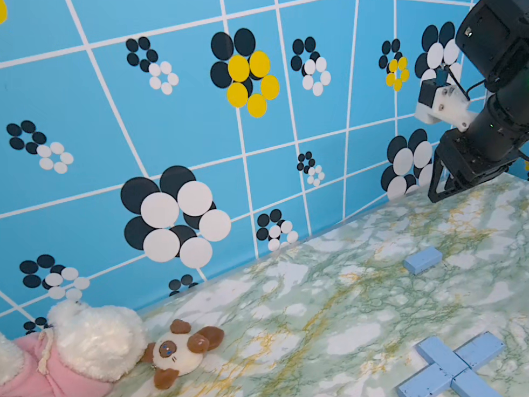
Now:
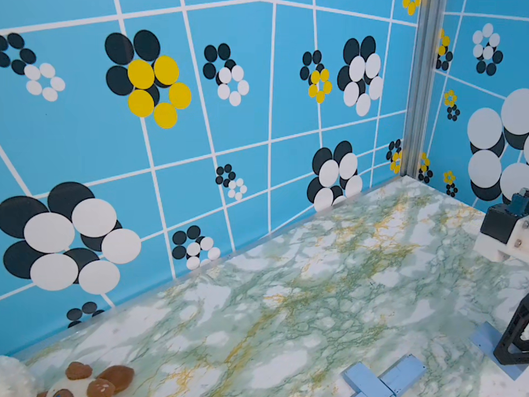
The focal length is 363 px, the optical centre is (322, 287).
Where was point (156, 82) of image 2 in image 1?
[251, 75]
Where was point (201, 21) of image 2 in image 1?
[291, 17]
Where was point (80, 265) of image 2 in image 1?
[181, 241]
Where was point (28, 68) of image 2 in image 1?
[152, 66]
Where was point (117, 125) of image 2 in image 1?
[216, 115]
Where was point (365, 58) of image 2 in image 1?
[443, 44]
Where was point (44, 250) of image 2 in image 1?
[154, 225]
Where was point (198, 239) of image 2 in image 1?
[279, 222]
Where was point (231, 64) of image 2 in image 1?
[315, 56]
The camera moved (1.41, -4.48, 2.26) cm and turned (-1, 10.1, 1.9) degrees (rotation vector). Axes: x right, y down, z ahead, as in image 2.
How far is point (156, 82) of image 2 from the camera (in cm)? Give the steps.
Same point in image 1: (251, 75)
Lens distortion: small, but non-square pixels can throw off triangulation
Depth by eye ≈ 50.1 cm
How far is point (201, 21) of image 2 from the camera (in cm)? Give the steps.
Same point in image 1: (291, 17)
Lens distortion: small, but non-square pixels can throw off triangulation
Depth by eye ≈ 50.2 cm
